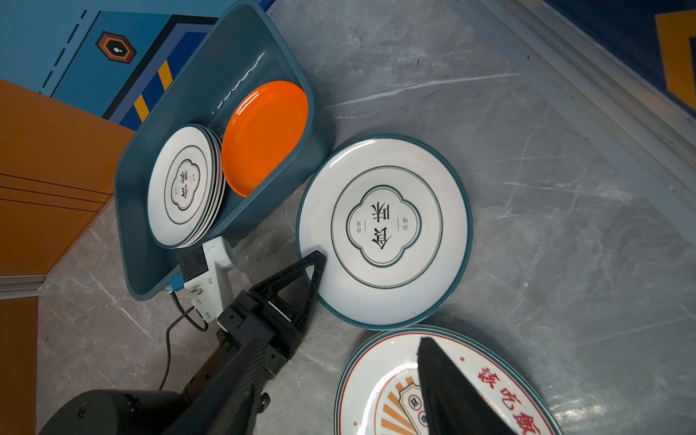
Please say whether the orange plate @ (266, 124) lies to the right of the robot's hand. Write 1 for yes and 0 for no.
0
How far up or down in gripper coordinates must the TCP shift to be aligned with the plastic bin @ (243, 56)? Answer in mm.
The up/down move of the end effector in its own frame that lines it up with the plastic bin @ (243, 56) is 115 millimetres up.
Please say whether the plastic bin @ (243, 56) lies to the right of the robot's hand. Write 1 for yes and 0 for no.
0
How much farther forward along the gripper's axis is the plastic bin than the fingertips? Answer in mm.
Ignoring sideways offset, the plastic bin is ahead of the fingertips along the tool axis by 361 millimetres.
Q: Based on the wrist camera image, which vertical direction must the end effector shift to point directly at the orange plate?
The gripper, to aim squarely at the orange plate, must move in the image up.
